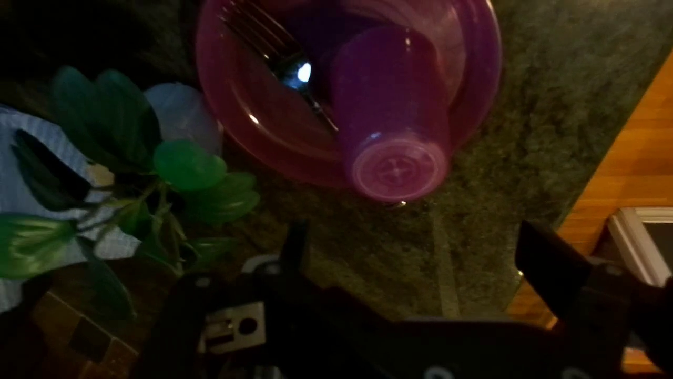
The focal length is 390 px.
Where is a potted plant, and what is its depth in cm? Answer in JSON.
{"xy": [189, 163], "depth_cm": 19.1}
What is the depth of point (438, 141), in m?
0.191
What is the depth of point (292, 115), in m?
0.278
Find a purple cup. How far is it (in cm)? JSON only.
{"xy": [392, 100], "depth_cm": 19.4}
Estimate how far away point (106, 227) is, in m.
0.212
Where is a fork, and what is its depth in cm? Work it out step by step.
Position in the image: (292, 66)
Edges: (273, 75), (301, 47)
Span in the image = √((301 - 273)² + (75 - 47)²) = 40 px
Physical span ≈ 2.6 cm
Distance = focal length × physical span / span in the image = 390 × 2.6 / 40 = 25.4 cm
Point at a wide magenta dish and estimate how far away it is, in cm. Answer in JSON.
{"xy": [284, 142], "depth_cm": 29.5}
